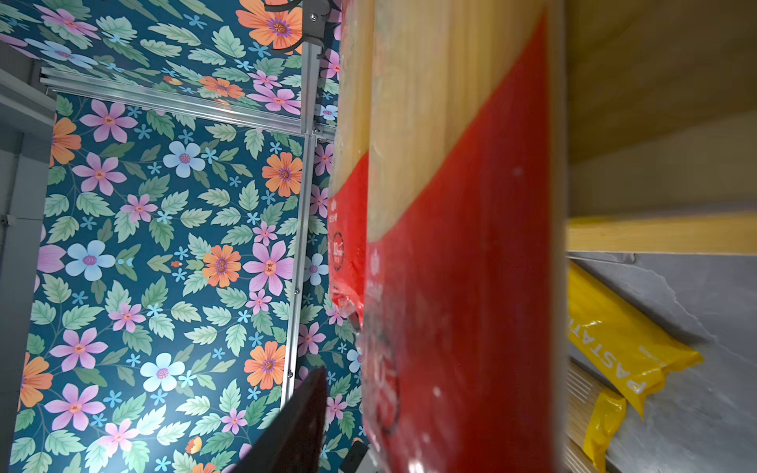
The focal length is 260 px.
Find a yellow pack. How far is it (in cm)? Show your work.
Location: (632, 350)
Edge pixels: (587, 357), (637, 310)
Span in the image = √((637 − 587)² + (357 − 310)²) = 69 px
Physical span ≈ 8.3 cm
Depth = focal length × physical span ÷ span in the image = 260 × 8.3 ÷ 69 = 31.3 cm
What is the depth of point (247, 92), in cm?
61.3
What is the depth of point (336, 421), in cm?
80.1
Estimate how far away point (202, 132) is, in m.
0.698
